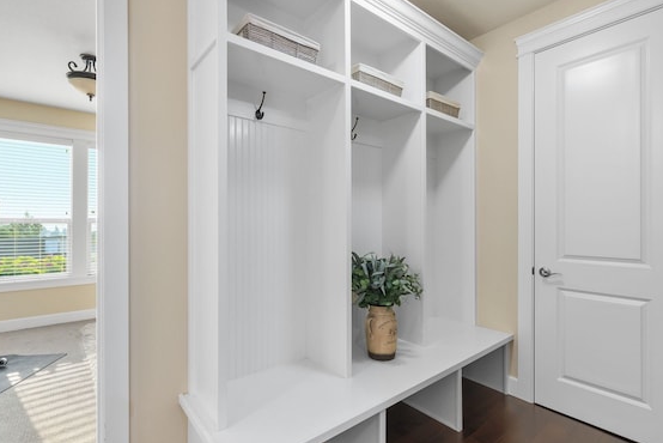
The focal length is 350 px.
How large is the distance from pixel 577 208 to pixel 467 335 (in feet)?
3.30

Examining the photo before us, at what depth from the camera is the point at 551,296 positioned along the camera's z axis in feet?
6.90

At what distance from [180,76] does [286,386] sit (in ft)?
4.77

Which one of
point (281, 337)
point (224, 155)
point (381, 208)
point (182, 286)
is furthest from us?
point (381, 208)

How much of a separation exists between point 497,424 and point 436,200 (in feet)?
5.01

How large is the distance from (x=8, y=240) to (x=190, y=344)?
13.6 feet

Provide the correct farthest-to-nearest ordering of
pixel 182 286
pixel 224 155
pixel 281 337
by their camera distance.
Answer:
pixel 281 337 > pixel 182 286 > pixel 224 155

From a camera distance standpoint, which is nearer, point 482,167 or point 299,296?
point 299,296

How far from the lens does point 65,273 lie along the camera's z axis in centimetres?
449

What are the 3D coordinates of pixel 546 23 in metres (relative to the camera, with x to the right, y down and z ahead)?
(1.35, -1.24, 2.21)

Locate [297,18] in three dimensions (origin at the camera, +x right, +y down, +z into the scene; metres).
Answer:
(-0.18, -1.08, 1.88)

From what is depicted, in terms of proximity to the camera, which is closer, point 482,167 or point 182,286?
point 182,286

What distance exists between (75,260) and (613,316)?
555 cm

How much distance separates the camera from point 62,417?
212 centimetres

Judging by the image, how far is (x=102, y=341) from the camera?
132cm

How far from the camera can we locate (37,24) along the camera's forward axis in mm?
2669

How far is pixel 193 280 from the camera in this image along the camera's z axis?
1484 millimetres

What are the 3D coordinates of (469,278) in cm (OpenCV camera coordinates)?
(101, 42, 251)

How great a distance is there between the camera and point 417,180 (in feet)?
6.66

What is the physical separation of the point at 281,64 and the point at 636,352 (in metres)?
2.27

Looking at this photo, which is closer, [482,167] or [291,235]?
[291,235]

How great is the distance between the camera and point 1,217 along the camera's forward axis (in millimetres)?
4073

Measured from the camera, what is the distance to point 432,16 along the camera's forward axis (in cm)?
236
